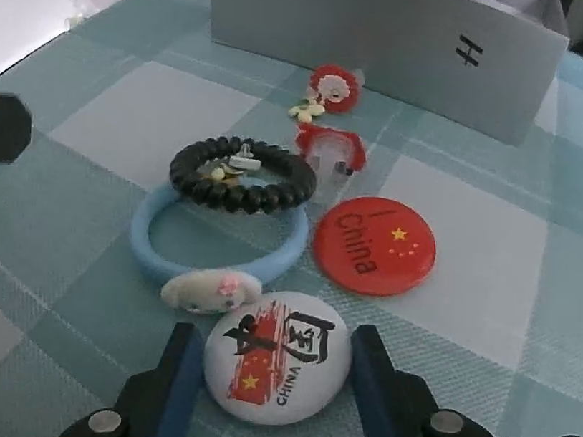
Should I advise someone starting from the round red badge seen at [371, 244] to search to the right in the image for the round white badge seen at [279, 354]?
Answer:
no
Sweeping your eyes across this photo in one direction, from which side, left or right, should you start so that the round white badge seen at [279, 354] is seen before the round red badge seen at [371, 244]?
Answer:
left
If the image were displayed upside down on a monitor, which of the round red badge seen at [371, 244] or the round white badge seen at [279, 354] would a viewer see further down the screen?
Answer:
the round red badge
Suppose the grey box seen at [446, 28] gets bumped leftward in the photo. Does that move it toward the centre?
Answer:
yes
